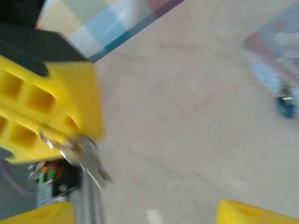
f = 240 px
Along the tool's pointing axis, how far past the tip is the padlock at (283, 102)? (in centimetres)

Looks like 21.9 centimeters.

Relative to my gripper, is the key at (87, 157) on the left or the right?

I'd say left.

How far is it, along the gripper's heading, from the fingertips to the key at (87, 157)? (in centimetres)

1.9 centimeters in the pointing direction.

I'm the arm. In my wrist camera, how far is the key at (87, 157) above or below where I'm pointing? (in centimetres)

Nudge it 1.3 centimeters up.

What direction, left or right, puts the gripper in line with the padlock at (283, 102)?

Going by the photo, right.

